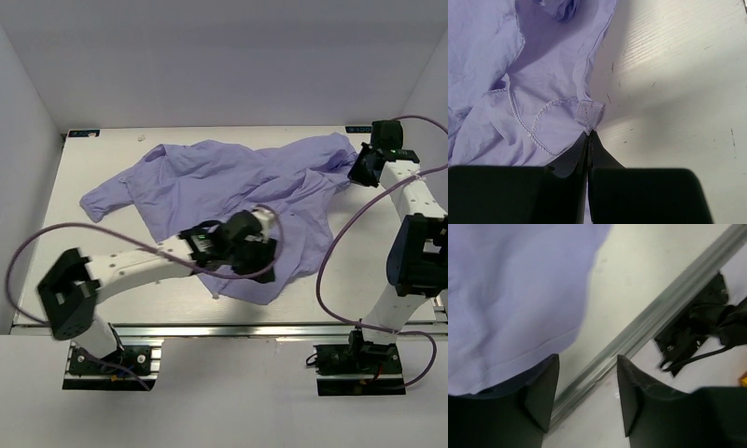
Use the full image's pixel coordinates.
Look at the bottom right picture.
Input: right shift needed to reach the metal rail at (644, 324)?
Output: Yes.
Input: Distance of the jacket at (513, 294) from the gripper fingertips? [meters]
Output: 0.132
Input: From the tips of the fingers, how far forward along the approach axis is the metal rail at (644, 324)? [meters]
Output: 0.141
